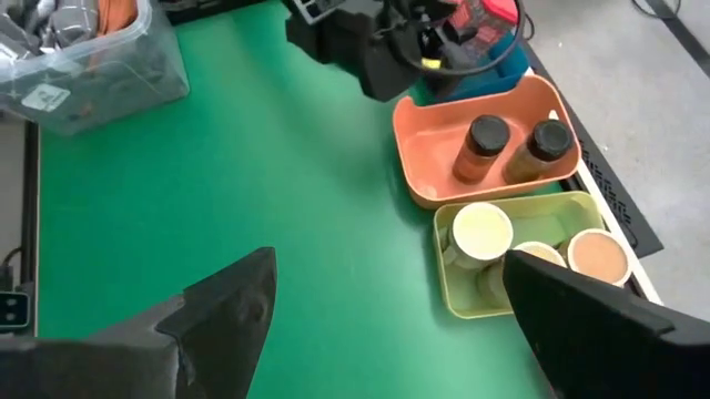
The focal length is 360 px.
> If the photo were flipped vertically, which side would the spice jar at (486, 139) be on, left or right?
Right.
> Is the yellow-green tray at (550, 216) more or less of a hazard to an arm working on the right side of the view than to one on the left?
More.
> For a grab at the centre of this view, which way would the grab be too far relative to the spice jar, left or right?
Left.
